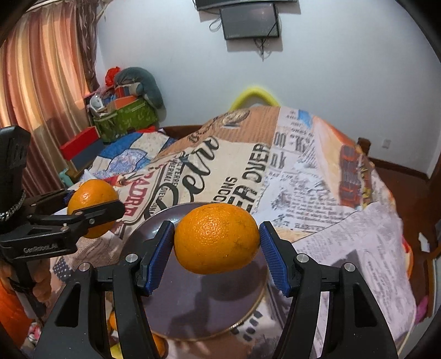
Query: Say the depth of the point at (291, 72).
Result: About 95.5 centimeters.
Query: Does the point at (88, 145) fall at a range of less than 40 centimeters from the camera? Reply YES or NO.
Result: NO
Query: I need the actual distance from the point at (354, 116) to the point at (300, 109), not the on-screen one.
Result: It's about 47.5 centimeters.
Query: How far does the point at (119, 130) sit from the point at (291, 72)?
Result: Approximately 149.7 centimeters.
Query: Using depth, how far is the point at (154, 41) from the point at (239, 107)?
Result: Around 102.4 centimeters.
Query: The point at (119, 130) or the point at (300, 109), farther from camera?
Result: the point at (119, 130)
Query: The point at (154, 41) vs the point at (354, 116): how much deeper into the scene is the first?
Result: Something like 14.3 centimeters.
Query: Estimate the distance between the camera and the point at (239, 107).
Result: Roughly 127.4 centimeters.
